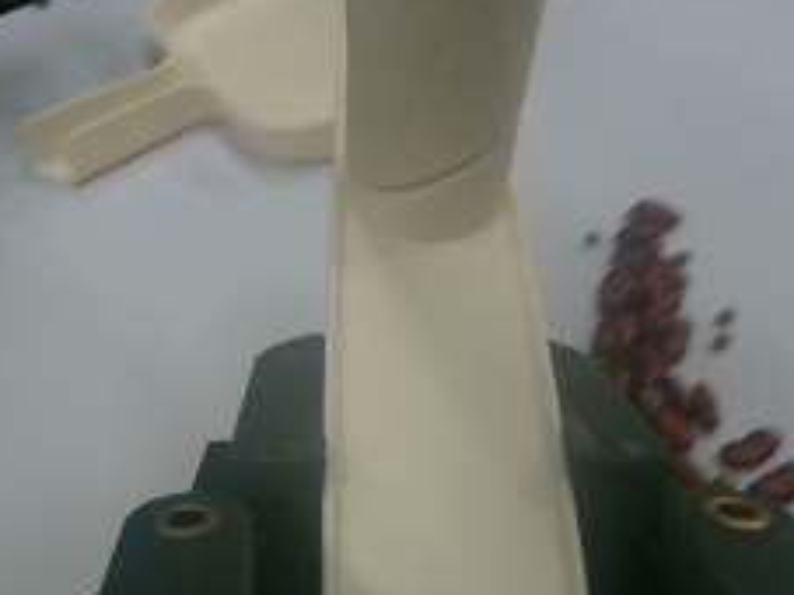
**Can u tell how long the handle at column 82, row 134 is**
Roughly 0.086 metres at its longest.

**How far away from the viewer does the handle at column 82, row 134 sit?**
The camera is 0.318 metres from the handle at column 82, row 134.

